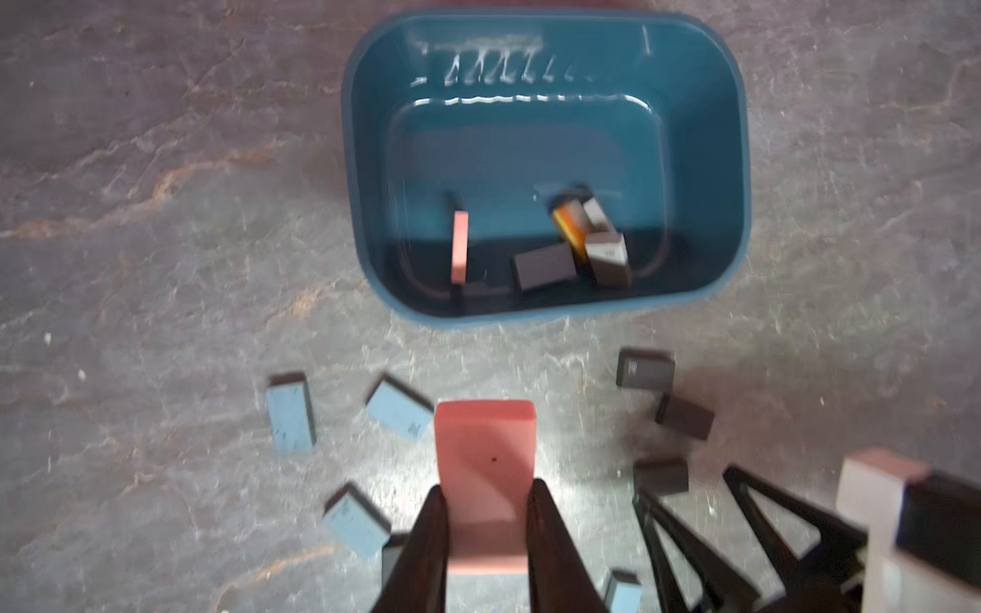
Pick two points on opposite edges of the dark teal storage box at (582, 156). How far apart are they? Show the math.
Physical span ~ 24.5 cm
Edges: (346, 176), (748, 143)
Span in pixels = sqrt((748 - 346)**2 + (176 - 143)**2) = 403 px
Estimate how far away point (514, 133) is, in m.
0.258
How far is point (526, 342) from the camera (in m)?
0.270
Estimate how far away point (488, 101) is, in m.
0.252
